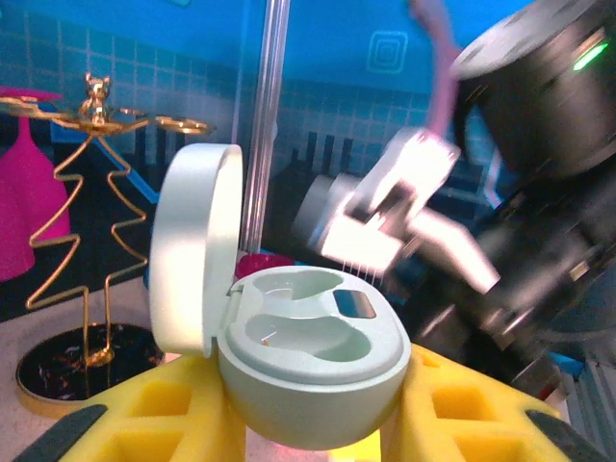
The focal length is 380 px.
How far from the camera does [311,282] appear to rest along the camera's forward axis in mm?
94

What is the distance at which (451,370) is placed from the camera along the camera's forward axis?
72 mm

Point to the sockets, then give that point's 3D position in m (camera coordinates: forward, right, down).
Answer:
(318, 332), at (0.073, 0.002, 0.020)

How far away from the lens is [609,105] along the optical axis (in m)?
0.15

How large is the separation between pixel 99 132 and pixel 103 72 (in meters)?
0.24

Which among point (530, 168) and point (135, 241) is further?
point (135, 241)

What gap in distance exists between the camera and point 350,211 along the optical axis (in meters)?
0.14

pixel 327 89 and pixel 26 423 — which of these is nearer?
pixel 26 423

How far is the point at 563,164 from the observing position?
0.16m

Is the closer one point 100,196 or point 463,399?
point 463,399

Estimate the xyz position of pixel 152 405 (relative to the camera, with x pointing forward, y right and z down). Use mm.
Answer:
(67, -28, 32)

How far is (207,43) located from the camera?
2.269 ft

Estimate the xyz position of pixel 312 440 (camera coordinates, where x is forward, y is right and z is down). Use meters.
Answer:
(0.065, 0.001, 0.037)

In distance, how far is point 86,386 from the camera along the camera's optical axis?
1.304 ft

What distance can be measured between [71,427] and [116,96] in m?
0.62

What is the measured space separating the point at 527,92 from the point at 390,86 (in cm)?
63.7

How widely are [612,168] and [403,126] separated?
59.3 cm

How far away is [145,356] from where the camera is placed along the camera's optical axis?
45.6 centimetres

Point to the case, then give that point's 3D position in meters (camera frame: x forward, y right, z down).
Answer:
(308,357), at (0.064, 0.000, 0.022)

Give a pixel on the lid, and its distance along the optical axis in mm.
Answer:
(197,250), 54 mm
